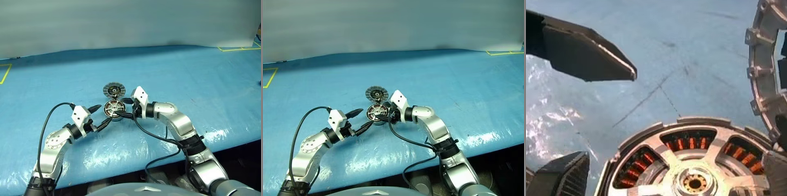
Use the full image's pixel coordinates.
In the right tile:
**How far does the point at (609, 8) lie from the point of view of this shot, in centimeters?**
Close to 35.8 centimeters.

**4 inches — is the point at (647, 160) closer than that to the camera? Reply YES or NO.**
NO

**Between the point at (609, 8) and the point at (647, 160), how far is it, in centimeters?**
My estimate is 24.3 centimeters.

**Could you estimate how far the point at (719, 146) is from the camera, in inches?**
About 5.9 inches.

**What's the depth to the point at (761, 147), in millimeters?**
I'd say 151 millimeters.

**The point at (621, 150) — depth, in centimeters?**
Depth: 15.6 centimeters.

